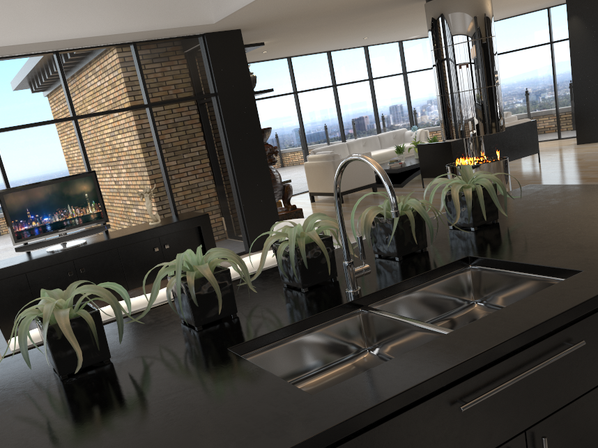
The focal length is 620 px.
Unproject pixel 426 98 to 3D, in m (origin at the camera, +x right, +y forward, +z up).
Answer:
(3.01, 14.69, 2.93)

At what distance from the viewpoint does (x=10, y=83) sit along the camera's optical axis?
21.7 ft

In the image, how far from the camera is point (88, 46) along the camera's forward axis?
273 inches

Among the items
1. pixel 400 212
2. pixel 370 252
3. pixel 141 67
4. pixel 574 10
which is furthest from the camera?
pixel 574 10

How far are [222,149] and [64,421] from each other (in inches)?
263

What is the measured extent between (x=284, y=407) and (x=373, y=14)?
8386 mm

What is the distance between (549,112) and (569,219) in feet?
40.9

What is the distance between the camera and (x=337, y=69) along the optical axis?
1339 cm

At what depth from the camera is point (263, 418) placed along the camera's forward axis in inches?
46.0

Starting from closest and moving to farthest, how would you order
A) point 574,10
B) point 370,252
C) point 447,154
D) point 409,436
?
point 409,436 < point 370,252 < point 447,154 < point 574,10

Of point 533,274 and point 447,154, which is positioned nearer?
point 533,274

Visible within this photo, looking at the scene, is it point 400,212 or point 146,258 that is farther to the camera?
point 146,258

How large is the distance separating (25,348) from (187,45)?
656 centimetres

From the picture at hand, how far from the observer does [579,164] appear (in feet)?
32.3

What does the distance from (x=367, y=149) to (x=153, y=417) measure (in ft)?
40.9

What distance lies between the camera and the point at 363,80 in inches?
538

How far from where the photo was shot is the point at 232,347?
1594 mm

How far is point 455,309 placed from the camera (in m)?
2.00

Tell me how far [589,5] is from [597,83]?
4.53 feet

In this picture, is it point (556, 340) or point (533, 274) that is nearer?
point (556, 340)

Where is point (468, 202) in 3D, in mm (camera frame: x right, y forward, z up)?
(630, 2299, 79)

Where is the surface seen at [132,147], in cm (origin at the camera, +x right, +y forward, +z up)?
(-193, 728, 88)

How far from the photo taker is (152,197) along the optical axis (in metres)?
7.42
